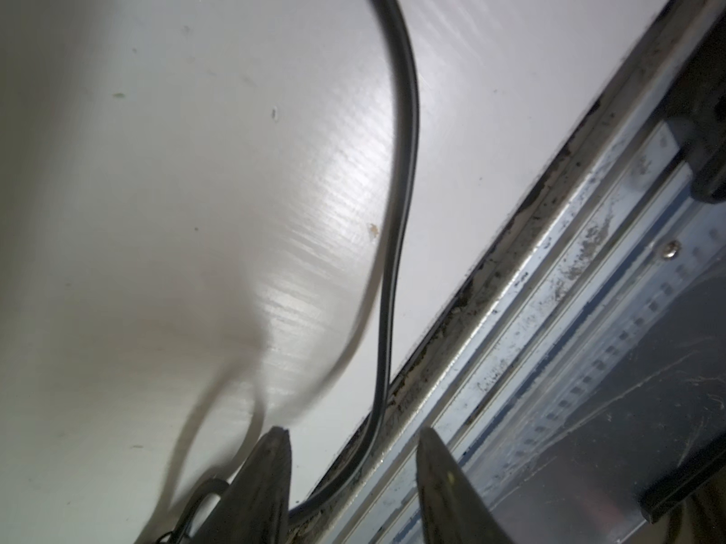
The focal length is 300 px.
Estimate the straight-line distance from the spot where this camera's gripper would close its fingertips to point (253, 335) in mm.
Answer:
47

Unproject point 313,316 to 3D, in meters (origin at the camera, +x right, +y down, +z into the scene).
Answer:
(-0.018, 0.015, 0.111)

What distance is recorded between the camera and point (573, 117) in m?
0.112

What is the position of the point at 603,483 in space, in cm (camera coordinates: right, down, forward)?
(23.4, 19.3, 30.4)

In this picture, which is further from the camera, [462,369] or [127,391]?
[462,369]

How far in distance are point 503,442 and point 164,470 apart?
0.186 m

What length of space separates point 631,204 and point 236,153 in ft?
0.539

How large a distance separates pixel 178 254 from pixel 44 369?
51 mm

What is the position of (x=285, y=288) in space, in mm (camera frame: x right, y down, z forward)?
(-26, 5, 102)

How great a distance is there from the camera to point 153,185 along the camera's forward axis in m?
0.076

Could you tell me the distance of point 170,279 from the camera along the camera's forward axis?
8.7 cm

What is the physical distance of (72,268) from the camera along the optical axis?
7.7 centimetres

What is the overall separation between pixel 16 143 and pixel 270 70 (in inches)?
2.26

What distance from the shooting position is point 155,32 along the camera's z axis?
0.064 metres

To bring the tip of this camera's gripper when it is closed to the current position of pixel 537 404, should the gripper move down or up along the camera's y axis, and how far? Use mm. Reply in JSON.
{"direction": "down", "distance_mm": 25}

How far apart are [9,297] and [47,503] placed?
82 mm

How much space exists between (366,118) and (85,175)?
0.236 ft

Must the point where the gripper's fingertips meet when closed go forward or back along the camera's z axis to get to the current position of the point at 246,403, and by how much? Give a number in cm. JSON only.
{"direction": "forward", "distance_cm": 2.3}

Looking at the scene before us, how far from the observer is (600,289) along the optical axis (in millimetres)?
158

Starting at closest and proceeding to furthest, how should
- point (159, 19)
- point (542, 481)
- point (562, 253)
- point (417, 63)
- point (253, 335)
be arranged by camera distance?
1. point (159, 19)
2. point (417, 63)
3. point (253, 335)
4. point (562, 253)
5. point (542, 481)

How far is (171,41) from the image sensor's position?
6.5 centimetres

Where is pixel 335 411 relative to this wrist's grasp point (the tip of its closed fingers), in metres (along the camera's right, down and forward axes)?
(-0.010, 0.009, 0.043)

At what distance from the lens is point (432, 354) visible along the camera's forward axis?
0.484 feet

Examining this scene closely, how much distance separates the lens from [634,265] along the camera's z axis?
0.518 feet

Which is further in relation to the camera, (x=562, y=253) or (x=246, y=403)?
(x=562, y=253)

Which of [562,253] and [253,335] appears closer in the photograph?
[253,335]

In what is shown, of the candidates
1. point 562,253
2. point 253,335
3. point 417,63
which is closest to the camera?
point 417,63
